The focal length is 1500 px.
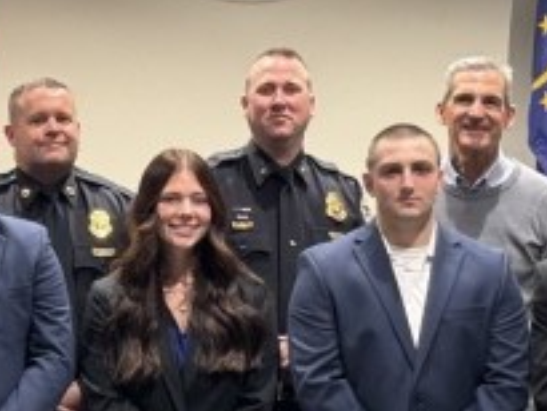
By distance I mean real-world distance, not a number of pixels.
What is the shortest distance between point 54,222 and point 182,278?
1.86 ft

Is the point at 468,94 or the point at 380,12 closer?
the point at 468,94

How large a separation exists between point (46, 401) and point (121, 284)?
331mm

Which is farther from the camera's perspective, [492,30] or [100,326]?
[492,30]

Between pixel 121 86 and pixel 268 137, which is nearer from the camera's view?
pixel 268 137

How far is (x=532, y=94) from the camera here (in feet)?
19.7

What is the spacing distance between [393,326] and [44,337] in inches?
30.3

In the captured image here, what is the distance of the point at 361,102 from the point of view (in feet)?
19.9

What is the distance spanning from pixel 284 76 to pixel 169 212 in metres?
0.67

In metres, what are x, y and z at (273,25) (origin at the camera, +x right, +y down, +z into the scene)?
(0.00, -0.71, 5.93)

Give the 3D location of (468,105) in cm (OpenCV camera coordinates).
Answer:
(50, -26, 402)

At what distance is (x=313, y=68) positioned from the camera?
6.01 meters

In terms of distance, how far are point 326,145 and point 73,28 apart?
1125 millimetres

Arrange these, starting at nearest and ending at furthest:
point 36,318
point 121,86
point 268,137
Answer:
point 36,318 < point 268,137 < point 121,86

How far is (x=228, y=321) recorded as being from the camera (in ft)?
11.1

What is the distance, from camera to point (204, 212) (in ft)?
11.2

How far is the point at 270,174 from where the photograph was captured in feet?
12.9

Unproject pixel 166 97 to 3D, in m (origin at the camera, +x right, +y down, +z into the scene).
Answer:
(-0.42, -0.43, 5.89)

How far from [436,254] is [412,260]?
0.05m

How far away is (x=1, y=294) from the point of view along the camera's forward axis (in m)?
3.27

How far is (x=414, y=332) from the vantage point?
11.1 ft

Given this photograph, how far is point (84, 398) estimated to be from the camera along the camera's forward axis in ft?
11.2

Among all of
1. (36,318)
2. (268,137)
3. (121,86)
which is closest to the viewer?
(36,318)
